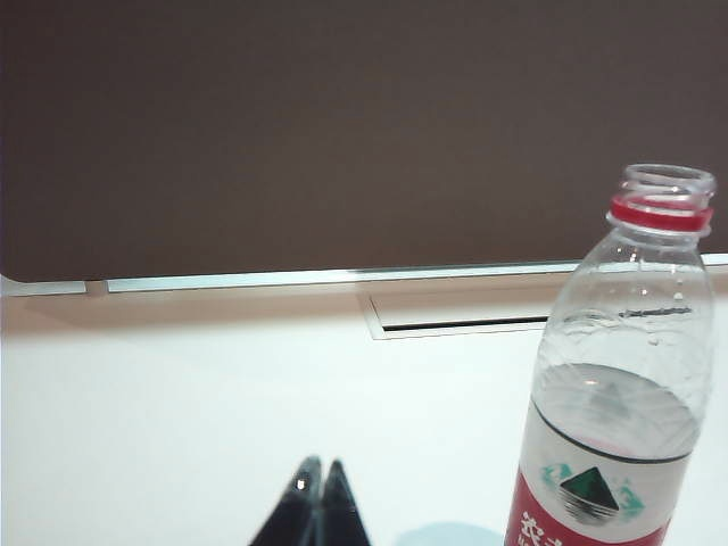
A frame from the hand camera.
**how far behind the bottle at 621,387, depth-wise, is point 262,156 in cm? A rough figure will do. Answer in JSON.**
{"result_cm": 38}

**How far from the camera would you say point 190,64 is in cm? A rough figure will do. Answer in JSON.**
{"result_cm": 51}

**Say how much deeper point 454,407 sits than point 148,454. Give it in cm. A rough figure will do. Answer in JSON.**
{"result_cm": 6}

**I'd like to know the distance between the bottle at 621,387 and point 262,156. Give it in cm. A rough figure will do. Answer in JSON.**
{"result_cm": 46}

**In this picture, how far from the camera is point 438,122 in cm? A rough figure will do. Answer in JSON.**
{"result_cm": 58}

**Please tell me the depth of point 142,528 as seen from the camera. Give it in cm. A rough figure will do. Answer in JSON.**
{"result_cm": 31}

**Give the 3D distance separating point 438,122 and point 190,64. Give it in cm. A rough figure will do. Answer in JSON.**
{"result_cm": 26}

